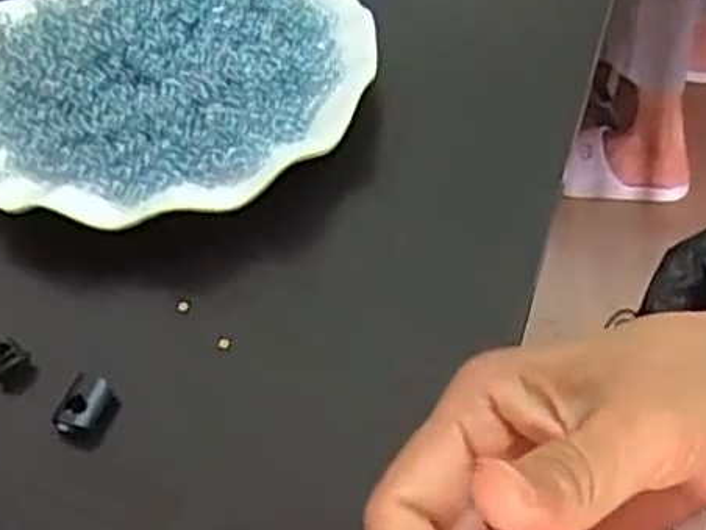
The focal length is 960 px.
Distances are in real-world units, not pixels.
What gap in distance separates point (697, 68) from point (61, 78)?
117.6 centimetres

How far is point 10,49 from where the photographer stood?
42.7cm

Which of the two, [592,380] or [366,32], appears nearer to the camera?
[592,380]

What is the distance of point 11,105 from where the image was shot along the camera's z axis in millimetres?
409

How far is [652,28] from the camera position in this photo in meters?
1.13

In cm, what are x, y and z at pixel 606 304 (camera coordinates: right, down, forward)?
(33.1, 5.1, 123.1)

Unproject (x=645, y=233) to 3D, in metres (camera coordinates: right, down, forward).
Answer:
(0.405, -0.043, 1.293)

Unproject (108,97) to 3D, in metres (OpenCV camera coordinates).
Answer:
(-0.100, -0.070, 0.402)

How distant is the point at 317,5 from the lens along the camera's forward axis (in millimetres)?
443

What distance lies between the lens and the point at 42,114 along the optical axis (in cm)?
40.4

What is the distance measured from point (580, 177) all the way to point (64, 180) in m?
0.99

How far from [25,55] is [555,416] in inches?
11.14

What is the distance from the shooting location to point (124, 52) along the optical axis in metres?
0.41

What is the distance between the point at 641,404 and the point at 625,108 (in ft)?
3.50

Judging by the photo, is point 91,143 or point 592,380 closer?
point 592,380

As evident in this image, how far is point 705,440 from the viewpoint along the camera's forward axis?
0.24 metres

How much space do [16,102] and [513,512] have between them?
289 mm

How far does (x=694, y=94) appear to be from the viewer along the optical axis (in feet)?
4.64

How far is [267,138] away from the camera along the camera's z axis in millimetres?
395

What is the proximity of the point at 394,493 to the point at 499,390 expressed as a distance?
3.9 centimetres
